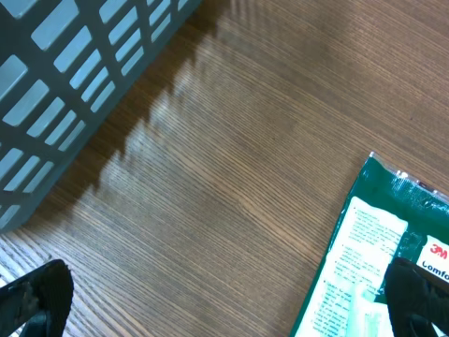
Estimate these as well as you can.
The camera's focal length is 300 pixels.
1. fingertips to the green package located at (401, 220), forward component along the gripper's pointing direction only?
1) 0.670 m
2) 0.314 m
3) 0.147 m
3)
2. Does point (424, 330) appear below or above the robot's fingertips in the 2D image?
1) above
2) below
2)
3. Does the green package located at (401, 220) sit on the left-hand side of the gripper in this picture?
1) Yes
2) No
2)
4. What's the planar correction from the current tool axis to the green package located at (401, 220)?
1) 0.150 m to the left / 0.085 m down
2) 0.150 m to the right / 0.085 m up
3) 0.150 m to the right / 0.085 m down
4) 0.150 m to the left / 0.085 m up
3)
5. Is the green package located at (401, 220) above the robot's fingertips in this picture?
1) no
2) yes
2)
